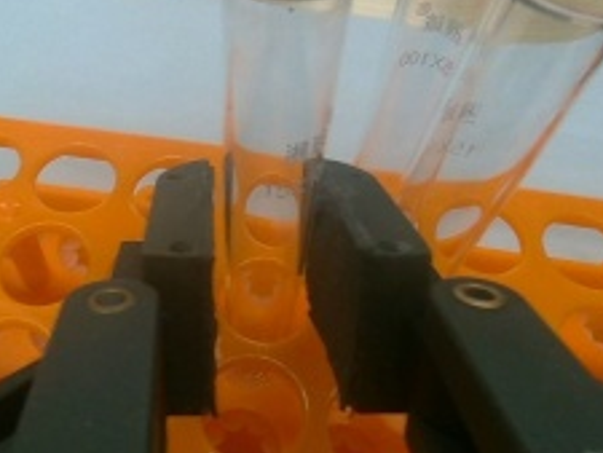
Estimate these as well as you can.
**Let me know whether the spot at pixel x=580, y=4 is farther from the camera than 29mm. Reply YES or NO.**
YES

**Give me the range from the camera to the spot at pixel x=49, y=143.**
128mm

**Depth check: which is nearer the camera, the spot at pixel x=143, y=320 or the spot at pixel x=9, y=314?**
The spot at pixel x=143, y=320

**Of the spot at pixel x=304, y=360 and the spot at pixel x=247, y=84, which sits deeper in the scene?**
The spot at pixel x=304, y=360

